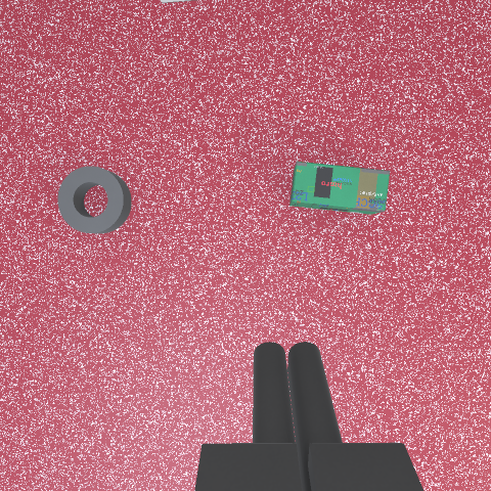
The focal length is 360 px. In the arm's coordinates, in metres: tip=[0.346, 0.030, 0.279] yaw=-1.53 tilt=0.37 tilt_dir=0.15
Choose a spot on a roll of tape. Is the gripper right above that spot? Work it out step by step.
Roll of tape: at (78, 192)
Going straight down, the gripper lands at: (277, 282)
Gap right in the image ≈ -0.184 m
Gap up in the image ≈ 0.084 m
Image right, in the arm's axes = (cos(yaw), sin(yaw)) = (cos(-1.53), sin(-1.53)) = (0.041, -0.999)
Image up, in the arm's axes = (-sin(yaw), cos(yaw)) = (0.999, 0.041)
Move = gap right · image right + gap up · image up = -0.184 · (0.041, -0.999) + 0.084 · (0.999, 0.041) = (0.076, 0.187) m
Target = tip + move = (0.346, 0.030) + (0.076, 0.187) = (0.422, 0.217) m
Distance to move = √(0.076² + 0.187²) = 0.202 m
Lined up (within 0.02 m)? 0.202 ≥ 0.02, so no
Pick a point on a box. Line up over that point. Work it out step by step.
Box: at (340, 188)
Going straight down, the gripper lands at: (277, 282)
Gap right in the image ≈ 0.049 m
Gap up in the image ≈ 0.081 m
Image right, in the arm's axes = (cos(yaw), sin(yaw)) = (cos(-1.53), sin(-1.53)) = (0.041, -0.999)
Image up, in the arm's axes = (-sin(yaw), cos(yaw)) = (0.999, 0.041)
Move = gap right · image right + gap up · image up = 0.049 · (0.041, -0.999) + 0.081 · (0.999, 0.041) = (0.083, -0.046) m
Target = tip + move = (0.346, 0.030) + (0.083, -0.046) = (0.429, -0.016) m
Distance to move = √(0.083² + (-0.046)²) = 0.095 m
Lined up to begin with (within 0.02 m)? 0.095 ≥ 0.02, so no
